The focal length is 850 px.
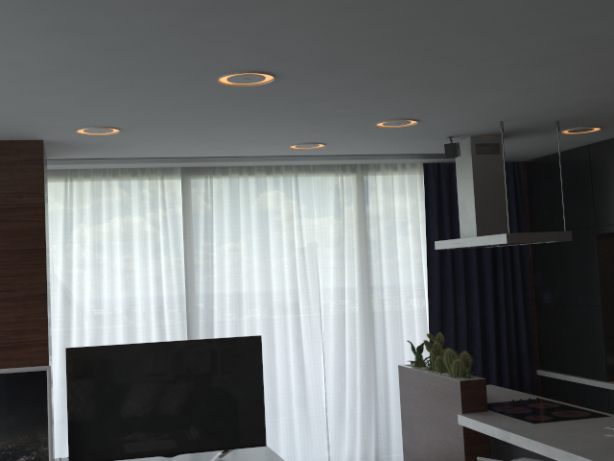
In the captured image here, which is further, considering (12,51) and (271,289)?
(271,289)

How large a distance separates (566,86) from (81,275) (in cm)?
390

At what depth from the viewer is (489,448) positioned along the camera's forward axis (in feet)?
17.7

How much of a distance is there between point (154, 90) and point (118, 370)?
208cm

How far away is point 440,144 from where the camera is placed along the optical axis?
6144mm

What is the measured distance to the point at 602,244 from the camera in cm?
652

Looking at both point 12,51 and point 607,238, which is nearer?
point 12,51

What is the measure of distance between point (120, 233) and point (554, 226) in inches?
139

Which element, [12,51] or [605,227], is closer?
[12,51]

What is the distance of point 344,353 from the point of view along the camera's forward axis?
6964 mm

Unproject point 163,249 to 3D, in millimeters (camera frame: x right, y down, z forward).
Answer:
(-1142, 148, 6707)

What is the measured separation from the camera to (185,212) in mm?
6730

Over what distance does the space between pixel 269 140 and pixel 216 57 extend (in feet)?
7.27

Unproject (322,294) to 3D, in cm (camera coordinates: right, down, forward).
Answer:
(13, 52, 699)

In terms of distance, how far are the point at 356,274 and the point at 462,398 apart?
197 centimetres

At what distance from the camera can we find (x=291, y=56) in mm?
3377

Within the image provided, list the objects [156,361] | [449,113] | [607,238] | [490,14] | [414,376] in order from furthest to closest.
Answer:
[607,238] → [414,376] → [156,361] → [449,113] → [490,14]

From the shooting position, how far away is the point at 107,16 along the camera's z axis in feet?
8.96

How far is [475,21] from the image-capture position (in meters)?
3.04

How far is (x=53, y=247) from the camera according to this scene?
6.46 m

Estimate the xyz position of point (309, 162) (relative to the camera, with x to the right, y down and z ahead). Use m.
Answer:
(0.02, -0.54, 6.79)

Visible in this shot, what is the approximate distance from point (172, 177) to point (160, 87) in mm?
2956

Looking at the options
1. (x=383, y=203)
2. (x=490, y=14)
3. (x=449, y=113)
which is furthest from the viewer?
(x=383, y=203)
